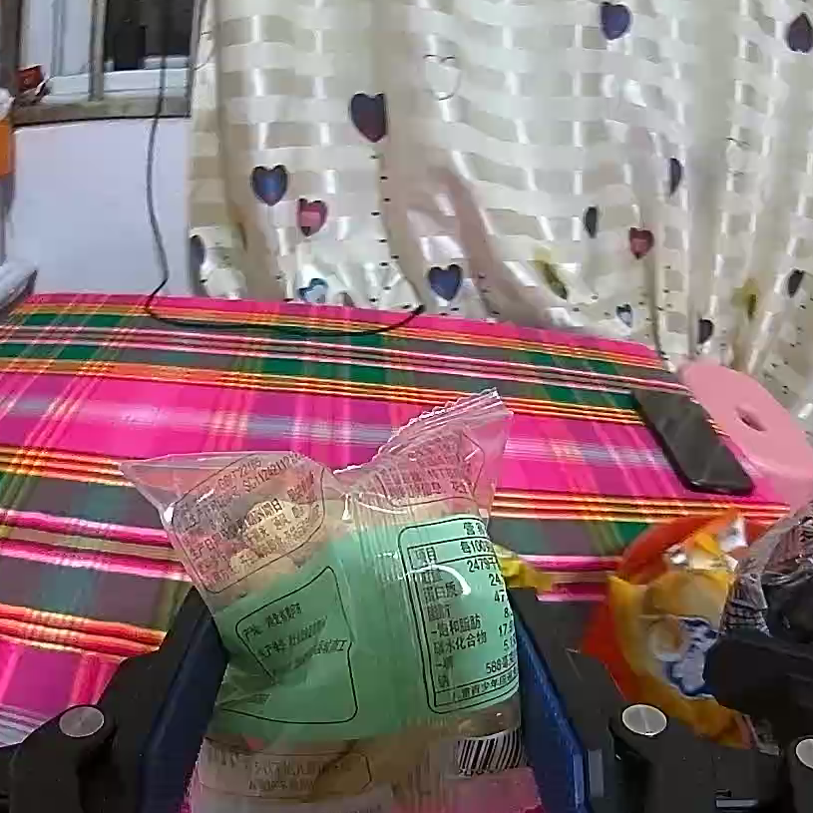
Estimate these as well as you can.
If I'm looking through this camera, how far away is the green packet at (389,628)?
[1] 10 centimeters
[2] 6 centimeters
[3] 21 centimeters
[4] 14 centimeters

1

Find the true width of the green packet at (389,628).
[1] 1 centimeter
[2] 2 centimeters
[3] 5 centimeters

3

